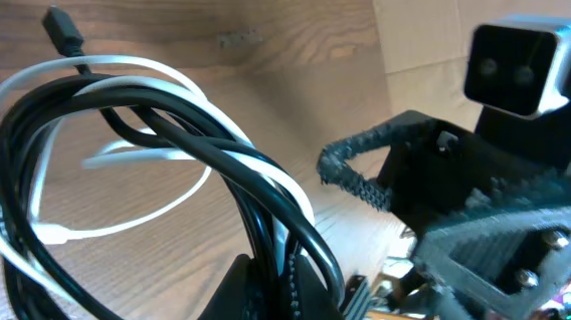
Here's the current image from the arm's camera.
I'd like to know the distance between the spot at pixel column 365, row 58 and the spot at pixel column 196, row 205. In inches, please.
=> 21.2
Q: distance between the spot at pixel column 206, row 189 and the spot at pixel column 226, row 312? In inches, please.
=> 11.3
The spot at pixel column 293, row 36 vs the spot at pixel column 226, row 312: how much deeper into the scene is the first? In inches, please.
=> 16.8
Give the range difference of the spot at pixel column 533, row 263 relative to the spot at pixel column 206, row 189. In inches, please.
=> -7.8
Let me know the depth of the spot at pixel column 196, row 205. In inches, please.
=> 12.9
